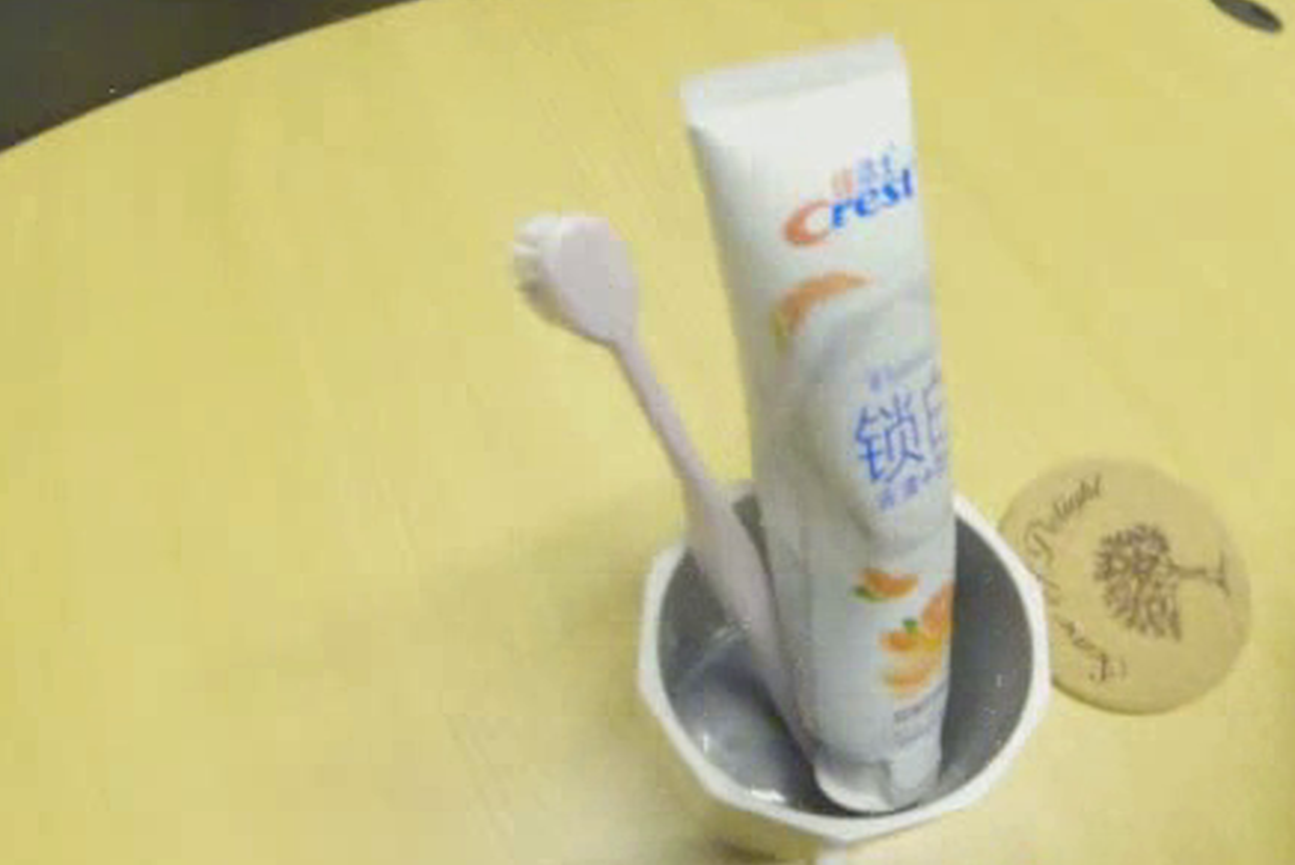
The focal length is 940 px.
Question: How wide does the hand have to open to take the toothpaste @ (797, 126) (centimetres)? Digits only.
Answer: 3.1

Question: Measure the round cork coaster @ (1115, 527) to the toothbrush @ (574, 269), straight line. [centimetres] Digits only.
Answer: 22.9

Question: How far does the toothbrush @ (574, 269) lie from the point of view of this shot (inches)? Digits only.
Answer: 5.1

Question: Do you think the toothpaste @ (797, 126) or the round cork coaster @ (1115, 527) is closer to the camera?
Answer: toothpaste

